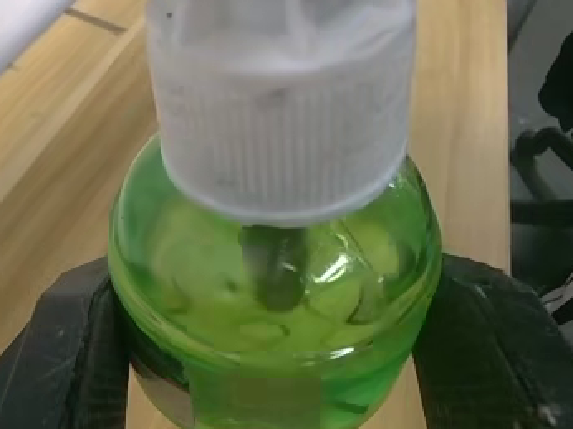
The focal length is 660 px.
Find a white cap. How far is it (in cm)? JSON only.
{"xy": [307, 131], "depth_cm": 5.8}
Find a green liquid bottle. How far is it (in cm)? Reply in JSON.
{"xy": [231, 318], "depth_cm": 7.0}
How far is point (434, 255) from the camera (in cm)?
7.8
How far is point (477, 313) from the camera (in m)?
0.07
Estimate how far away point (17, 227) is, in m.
0.29
